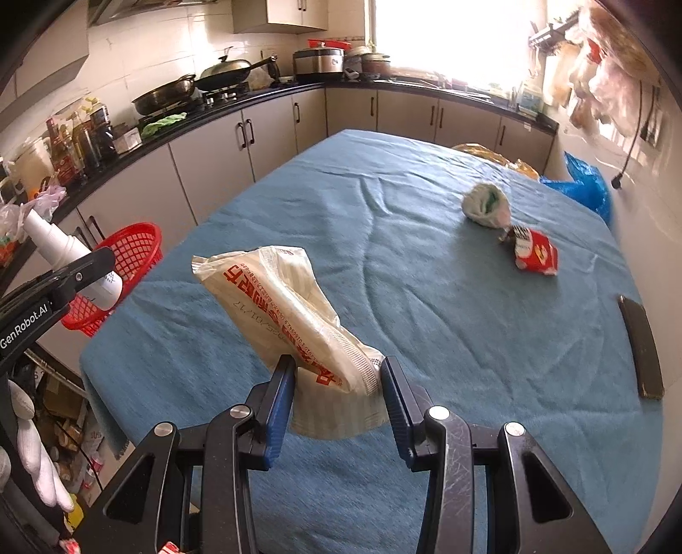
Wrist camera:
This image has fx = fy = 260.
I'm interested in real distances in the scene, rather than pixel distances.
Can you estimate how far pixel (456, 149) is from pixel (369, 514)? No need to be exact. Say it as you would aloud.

One hundred eight centimetres

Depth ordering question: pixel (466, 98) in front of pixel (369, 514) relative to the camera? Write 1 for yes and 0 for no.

0

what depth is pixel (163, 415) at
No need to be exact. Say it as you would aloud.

Fifteen centimetres

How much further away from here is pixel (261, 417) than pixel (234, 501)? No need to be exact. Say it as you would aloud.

Three centimetres

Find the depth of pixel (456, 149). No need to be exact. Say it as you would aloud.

Eighty-two centimetres

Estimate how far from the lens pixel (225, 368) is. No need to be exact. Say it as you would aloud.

Eighteen centimetres

